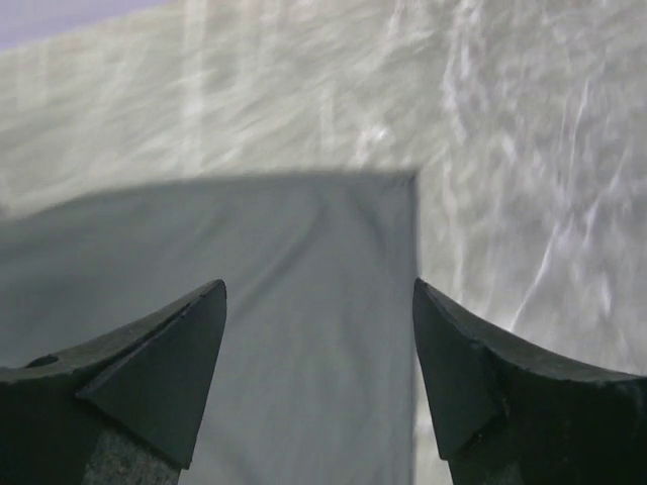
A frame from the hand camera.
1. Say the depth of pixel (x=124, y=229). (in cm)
33.3 centimeters
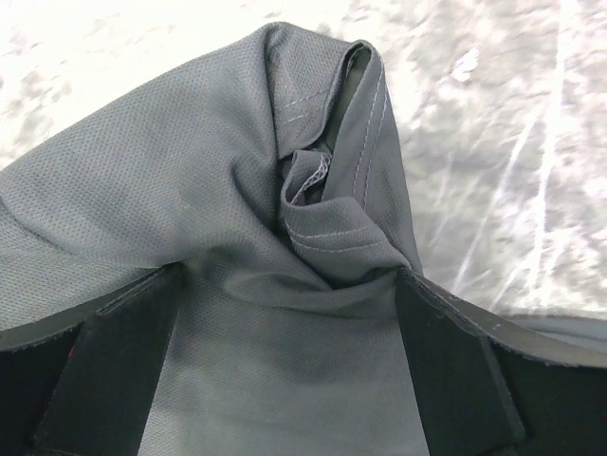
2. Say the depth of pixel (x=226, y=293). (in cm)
14.9 centimeters
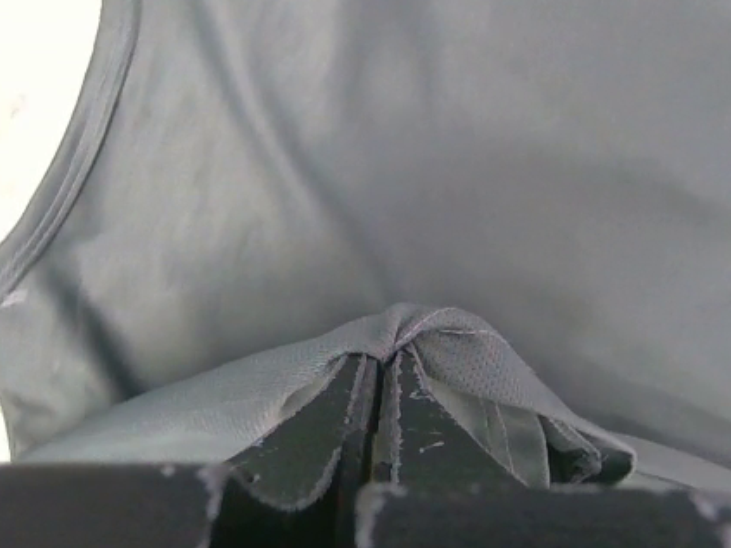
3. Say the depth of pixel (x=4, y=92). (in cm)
23.6 centimeters
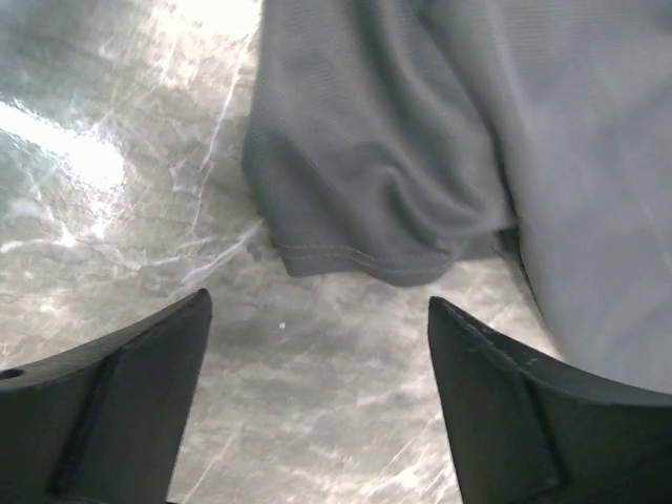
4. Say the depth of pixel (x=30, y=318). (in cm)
16.0 centimeters
